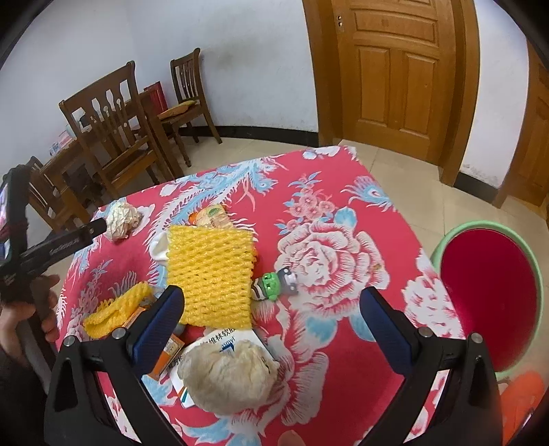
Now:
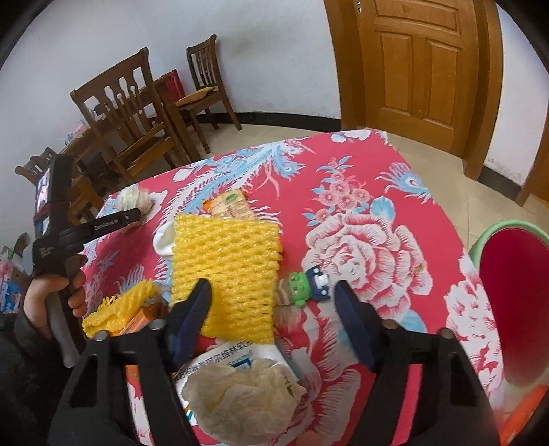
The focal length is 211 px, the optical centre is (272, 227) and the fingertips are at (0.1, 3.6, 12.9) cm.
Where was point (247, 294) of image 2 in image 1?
[228, 288]
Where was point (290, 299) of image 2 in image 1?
[265, 294]
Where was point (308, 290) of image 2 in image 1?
[279, 286]
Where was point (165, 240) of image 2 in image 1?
[160, 247]
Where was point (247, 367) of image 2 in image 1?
[230, 350]
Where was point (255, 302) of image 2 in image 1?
[235, 294]
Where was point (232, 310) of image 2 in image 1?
[217, 301]
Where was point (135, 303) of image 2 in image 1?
[134, 301]
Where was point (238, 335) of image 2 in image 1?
[223, 322]
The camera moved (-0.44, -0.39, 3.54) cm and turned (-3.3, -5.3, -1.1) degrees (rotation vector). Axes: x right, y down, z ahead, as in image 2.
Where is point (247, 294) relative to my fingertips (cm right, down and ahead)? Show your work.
Same point in image 1: (228, 288)
Lens distortion: small
With the camera's turn undone = (228, 288) rotated by (3.3, 5.3, 1.1) degrees = (248, 274)
Disparity in y = 274 - 294 = -20 px
Pixels from centre = 274 - 227 = 47 px
Depth = (focal length * move down - pixels from centre * move ahead) / disparity = (211 * (-0.39) - 47 * 3.54) / (-20) = (-82.29 - 166.38) / (-20) = -248.67 / (-20) = 12.4 cm
Right of the camera ≈ -1.6 cm
Down from the camera ≈ 4.1 cm
From the fingertips = (right, down, depth) - fingertips = (-1.6, 4.1, 12.4) - (0.1, 3.6, 12.9) = (-1.7, 0.5, -0.5) cm
Would the fingertips close on that exact spot? yes
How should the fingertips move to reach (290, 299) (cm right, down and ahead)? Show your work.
Same point in image 1: (265, 294)
Lens distortion: small
With the camera's turn undone = (265, 294) rotated by (3.3, 5.3, 1.1) degrees = (283, 281)
Disparity in y = 281 - 299 = -18 px
Pixels from centre = 281 - 227 = 54 px
Depth = (focal length * move down - pixels from centre * move ahead) / disparity = (211 * (-0.39) - 54 * 3.54) / (-18) = (-82.29 - 191.16) / (-18) = -273.45 / (-18) = 15.2 cm
Right of the camera ≈ 1.3 cm
Down from the camera ≈ 5.4 cm
From the fingertips = (right, down, depth) - fingertips = (1.3, 5.4, 15.2) - (0.1, 3.6, 12.9) = (1.2, 1.8, 2.3) cm
Would the fingertips close on that exact spot? no
